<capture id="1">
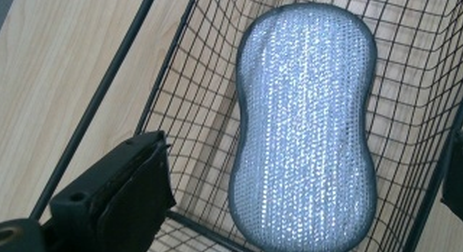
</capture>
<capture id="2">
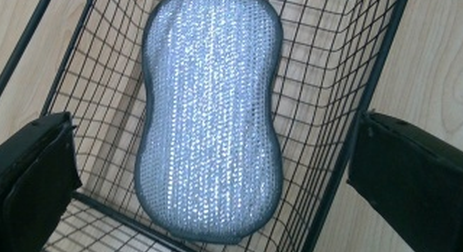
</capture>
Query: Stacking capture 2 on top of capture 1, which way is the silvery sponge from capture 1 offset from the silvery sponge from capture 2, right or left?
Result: right
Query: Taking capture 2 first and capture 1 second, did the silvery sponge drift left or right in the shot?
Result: right
